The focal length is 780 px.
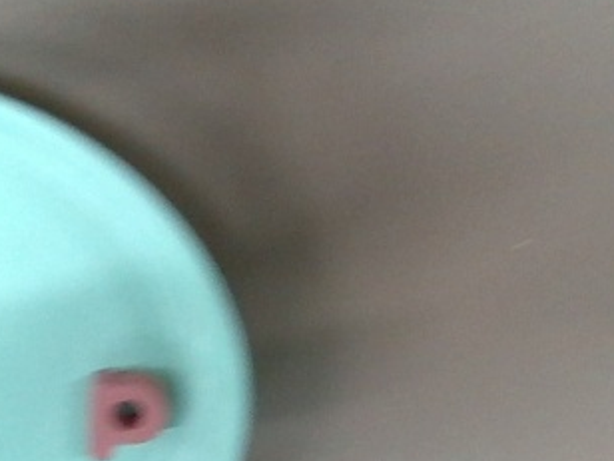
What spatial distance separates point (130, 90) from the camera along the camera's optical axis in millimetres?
215

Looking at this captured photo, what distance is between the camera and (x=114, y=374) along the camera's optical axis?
24.0 centimetres

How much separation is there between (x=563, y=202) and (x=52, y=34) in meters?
0.16

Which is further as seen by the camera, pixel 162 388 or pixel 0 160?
pixel 162 388

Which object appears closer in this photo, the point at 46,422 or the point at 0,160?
the point at 0,160

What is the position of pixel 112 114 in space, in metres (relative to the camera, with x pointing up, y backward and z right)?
(0.032, -0.217, -0.055)

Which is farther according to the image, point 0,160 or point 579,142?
point 579,142

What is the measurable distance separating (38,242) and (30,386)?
0.168ft

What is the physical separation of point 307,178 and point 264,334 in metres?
0.05

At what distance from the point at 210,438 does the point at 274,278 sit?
0.176ft

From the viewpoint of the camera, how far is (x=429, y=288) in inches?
9.94

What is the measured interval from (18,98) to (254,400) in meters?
0.12

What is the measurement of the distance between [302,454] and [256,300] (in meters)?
0.06

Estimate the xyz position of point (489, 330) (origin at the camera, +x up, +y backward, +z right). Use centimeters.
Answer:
(-3.4, -26.2, 6.0)

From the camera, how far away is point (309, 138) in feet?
0.75

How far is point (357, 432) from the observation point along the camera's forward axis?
269 mm

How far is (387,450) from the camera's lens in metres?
0.27

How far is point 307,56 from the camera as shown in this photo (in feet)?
0.72

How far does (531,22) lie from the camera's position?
22.6cm

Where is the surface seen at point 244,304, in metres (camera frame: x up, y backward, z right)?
(-0.024, -0.245, -0.020)

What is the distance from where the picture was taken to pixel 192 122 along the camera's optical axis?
8.71 inches
